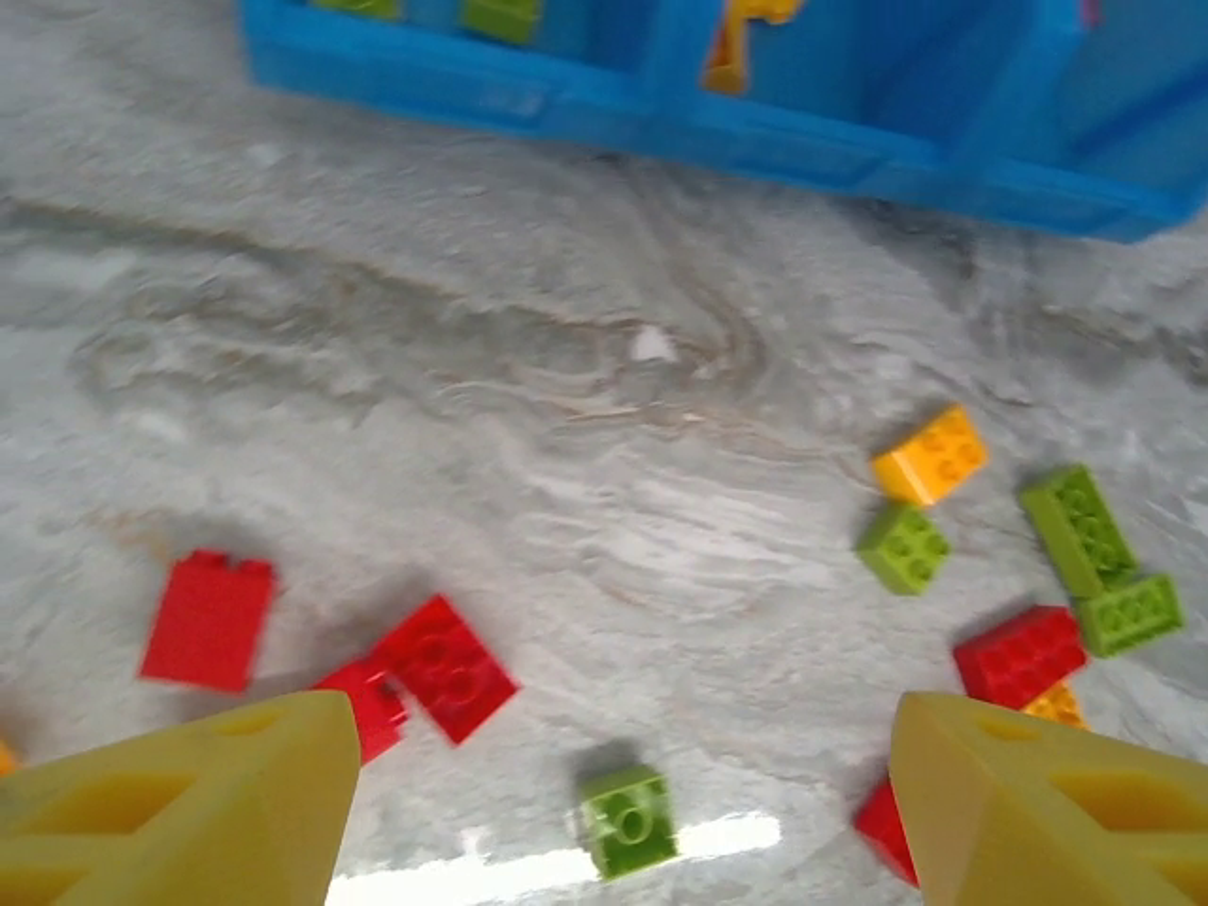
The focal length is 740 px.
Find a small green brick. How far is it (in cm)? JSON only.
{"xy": [627, 822], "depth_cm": 28.6}
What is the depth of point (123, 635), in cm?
25.7
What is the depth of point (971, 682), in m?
0.360
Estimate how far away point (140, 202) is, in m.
0.278
